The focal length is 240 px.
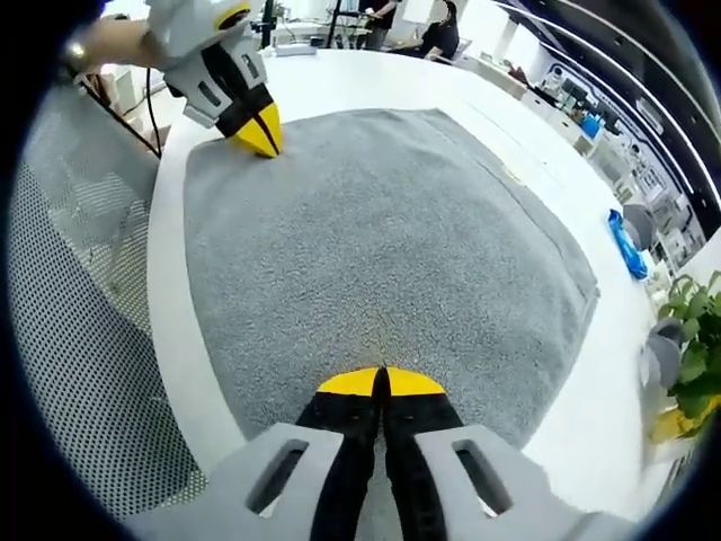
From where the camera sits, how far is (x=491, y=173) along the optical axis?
0.254 metres

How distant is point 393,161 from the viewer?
0.214 meters

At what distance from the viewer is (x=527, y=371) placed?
13.5 cm

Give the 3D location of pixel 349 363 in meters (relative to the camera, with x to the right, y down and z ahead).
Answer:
(-0.013, 0.054, 0.119)

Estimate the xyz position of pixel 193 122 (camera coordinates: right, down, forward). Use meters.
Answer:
(-0.244, -0.189, 0.208)

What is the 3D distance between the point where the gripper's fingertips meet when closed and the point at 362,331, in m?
0.024

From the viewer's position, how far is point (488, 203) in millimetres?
216

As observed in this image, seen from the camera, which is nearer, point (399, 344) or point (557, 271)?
point (399, 344)

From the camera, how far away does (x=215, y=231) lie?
14.0cm

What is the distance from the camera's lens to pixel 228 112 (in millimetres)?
133

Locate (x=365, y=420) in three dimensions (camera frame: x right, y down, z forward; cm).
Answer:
(-0.3, 5.1, 6.4)

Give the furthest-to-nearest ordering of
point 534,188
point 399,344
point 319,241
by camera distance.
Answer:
point 534,188, point 319,241, point 399,344

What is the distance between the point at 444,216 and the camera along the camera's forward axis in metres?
0.189

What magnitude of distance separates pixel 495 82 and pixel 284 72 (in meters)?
3.032

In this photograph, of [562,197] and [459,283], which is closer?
[459,283]

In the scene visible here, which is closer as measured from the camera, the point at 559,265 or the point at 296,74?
the point at 559,265

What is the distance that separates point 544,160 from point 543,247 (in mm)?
299

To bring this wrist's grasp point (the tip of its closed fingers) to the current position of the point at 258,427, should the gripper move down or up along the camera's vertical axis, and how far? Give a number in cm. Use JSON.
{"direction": "down", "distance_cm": 3.0}

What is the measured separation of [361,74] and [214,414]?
545 mm

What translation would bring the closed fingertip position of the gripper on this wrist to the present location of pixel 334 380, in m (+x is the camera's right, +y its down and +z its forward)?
(-0.028, -0.006, -0.037)

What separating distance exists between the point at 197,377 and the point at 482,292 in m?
0.194

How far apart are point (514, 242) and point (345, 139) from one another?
0.196 meters

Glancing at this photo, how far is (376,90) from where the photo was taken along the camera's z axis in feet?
1.070

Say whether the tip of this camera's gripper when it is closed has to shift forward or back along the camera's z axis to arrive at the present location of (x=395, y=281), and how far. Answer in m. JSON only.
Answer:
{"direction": "forward", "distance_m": 0.022}

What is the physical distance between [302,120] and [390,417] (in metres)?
0.285

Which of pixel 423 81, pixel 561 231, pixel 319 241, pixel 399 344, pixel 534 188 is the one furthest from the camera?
pixel 423 81

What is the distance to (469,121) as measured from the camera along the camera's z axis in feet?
1.121
